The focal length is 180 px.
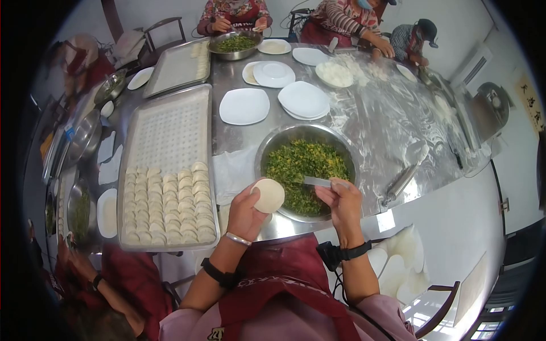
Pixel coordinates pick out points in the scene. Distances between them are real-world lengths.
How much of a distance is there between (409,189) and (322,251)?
0.472 meters

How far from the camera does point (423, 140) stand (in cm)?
68.5

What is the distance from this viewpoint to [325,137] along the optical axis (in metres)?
0.524

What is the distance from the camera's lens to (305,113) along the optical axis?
61.4 centimetres

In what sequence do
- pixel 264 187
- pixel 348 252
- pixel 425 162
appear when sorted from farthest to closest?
pixel 425 162
pixel 264 187
pixel 348 252

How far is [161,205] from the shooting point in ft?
1.427

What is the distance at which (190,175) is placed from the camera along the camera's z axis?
19.02 inches

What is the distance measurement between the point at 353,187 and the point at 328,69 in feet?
1.899

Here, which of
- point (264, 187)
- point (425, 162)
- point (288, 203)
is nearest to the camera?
point (264, 187)

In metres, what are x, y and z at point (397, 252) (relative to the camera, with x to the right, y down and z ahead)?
(0.470, 0.342, 0.565)

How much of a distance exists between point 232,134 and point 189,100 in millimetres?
267

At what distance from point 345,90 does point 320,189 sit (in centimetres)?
56.4

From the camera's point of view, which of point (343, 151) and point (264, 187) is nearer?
point (264, 187)

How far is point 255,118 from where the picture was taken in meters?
0.569

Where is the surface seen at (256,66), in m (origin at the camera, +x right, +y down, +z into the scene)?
(-0.124, -0.452, 0.659)

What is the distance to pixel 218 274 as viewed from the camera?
27.4 cm

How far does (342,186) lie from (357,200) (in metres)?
0.045

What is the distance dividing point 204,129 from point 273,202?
0.396m

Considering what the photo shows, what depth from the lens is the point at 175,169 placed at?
501 mm

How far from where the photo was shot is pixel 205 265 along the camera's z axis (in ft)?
0.924

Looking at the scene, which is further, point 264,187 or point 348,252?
point 264,187

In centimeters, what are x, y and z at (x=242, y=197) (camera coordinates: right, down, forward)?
(-8.7, 5.5, 34.3)

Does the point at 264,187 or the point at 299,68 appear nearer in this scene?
the point at 264,187
